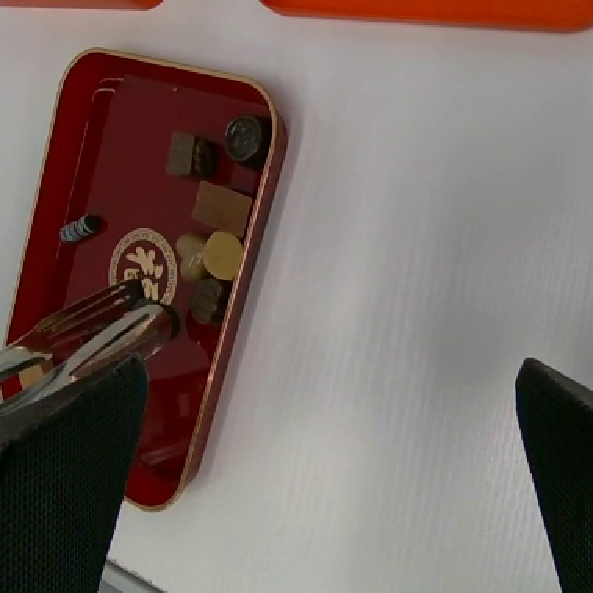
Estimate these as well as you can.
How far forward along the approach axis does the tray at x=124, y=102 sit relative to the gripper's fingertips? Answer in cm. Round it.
approx. 24 cm
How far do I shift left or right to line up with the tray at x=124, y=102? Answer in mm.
129 mm to the left
